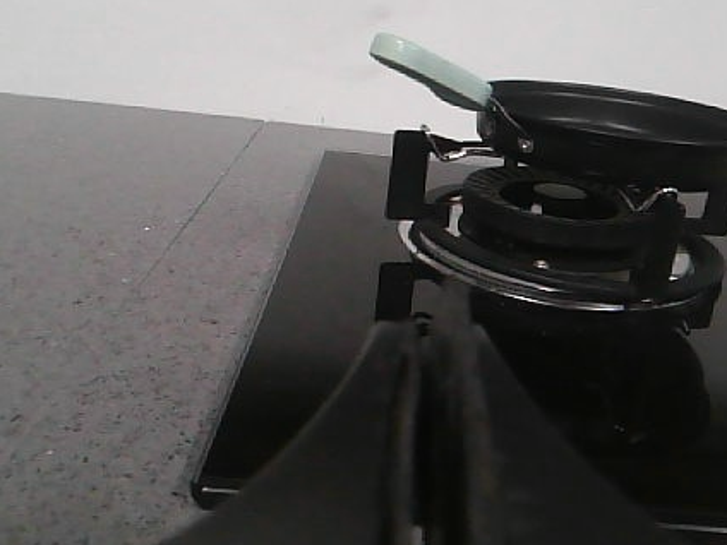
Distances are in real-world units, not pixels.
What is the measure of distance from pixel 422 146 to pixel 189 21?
351 mm

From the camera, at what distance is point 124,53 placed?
722 mm

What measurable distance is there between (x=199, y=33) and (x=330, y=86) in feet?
0.384

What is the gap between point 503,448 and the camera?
0.085 meters

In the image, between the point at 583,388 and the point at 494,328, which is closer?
the point at 583,388

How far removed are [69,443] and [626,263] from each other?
27.4cm

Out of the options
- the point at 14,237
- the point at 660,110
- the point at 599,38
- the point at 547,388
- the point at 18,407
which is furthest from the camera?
the point at 599,38

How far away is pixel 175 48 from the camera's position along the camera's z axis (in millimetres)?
718

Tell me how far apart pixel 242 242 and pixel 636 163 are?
214 millimetres

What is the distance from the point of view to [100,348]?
349 mm

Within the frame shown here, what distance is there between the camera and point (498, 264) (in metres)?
0.414

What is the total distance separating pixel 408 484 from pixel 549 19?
666 mm

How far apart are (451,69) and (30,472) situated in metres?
0.234

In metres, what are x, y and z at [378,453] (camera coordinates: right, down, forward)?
(0.001, 0.017, 0.082)

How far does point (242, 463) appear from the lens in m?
0.279

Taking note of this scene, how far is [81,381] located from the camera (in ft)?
1.070

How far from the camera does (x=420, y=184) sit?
1.483 feet

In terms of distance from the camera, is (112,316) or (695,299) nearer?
(112,316)

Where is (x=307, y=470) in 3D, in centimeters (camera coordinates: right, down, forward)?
(-0.5, 1.8, 8.0)

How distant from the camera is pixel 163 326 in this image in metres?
0.369

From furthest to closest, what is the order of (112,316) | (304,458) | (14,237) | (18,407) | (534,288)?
(14,237), (534,288), (112,316), (18,407), (304,458)

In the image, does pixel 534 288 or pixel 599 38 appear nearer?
pixel 534 288

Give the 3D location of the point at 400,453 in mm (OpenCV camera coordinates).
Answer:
(4, 19, 89)
